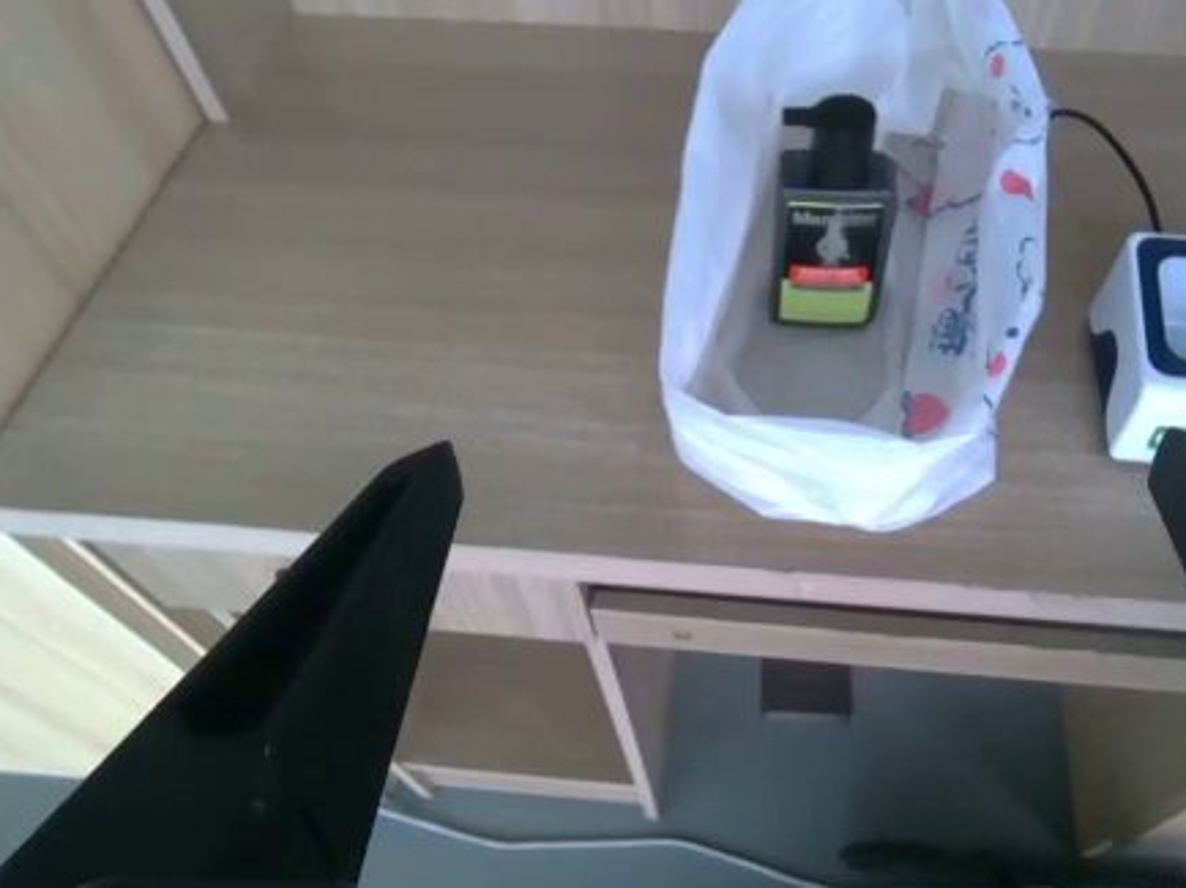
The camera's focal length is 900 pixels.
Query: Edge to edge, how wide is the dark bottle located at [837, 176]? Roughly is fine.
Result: 6 centimeters
